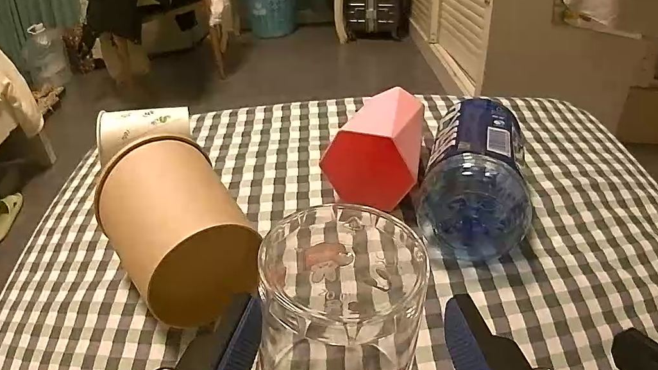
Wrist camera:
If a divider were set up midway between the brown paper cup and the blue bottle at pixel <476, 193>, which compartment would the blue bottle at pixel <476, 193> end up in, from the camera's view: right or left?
Right.
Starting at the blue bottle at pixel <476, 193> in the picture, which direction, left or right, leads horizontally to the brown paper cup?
Left.
